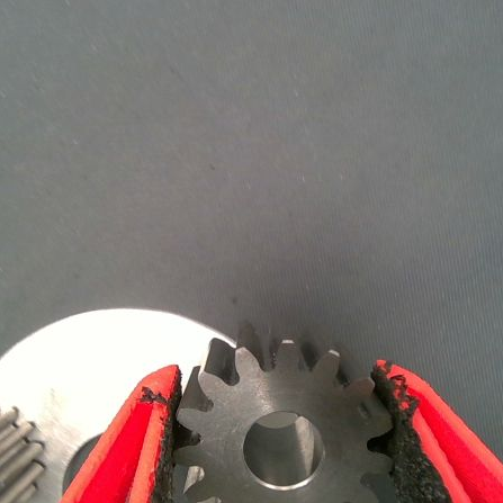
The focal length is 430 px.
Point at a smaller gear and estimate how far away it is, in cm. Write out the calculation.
Location: (284, 442)
Opposite edges: (178, 412), (385, 472)
Apparent size = √((385 − 178)² + (472 − 412)²) = 216 px
Real size ≈ 4.0 cm
Distance from the camera = focal length × real size / apparent size = 430 × 4.0 / 216 = 8.0 cm
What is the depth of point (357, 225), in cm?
15.9
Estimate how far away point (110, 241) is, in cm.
15.9
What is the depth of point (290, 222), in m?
0.160
